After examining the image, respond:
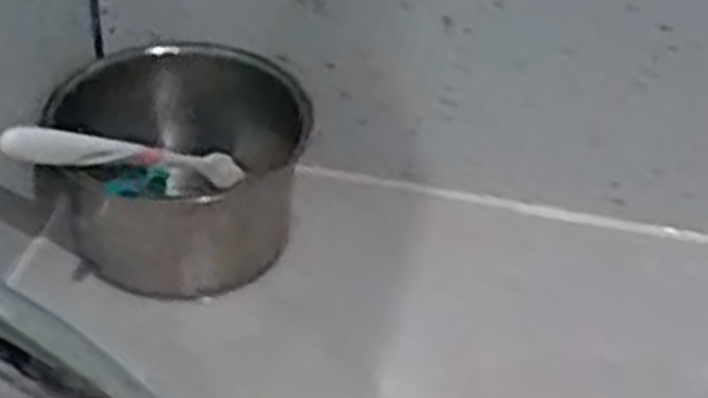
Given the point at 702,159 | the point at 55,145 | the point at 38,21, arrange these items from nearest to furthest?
the point at 55,145 < the point at 38,21 < the point at 702,159

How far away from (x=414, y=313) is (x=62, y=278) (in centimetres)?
18.5

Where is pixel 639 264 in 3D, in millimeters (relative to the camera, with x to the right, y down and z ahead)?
(160, 37, 615)

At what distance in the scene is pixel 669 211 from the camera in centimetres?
62.1

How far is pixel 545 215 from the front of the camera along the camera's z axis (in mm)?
634

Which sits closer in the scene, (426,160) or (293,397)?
(293,397)

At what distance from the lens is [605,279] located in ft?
1.975

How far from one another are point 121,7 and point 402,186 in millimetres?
192

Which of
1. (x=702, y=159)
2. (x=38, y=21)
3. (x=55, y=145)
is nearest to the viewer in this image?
(x=55, y=145)

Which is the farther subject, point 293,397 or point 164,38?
point 164,38

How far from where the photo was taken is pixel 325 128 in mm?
632

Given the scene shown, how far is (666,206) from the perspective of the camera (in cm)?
61.9

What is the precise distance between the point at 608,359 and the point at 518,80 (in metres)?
0.154

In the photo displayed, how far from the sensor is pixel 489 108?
1.973 feet

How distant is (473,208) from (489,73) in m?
0.087

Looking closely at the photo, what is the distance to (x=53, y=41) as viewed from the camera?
0.562m

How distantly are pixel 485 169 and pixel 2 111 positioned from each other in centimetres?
27.0

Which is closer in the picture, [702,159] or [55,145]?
[55,145]

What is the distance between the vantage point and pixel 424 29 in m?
0.578

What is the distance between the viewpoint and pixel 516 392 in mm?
532

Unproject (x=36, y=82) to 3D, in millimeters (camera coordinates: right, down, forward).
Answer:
(-162, -60, 549)

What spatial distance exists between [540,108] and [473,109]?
0.036m

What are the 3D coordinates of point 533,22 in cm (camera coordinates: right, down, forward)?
(9.4, -9.2, 56.6)
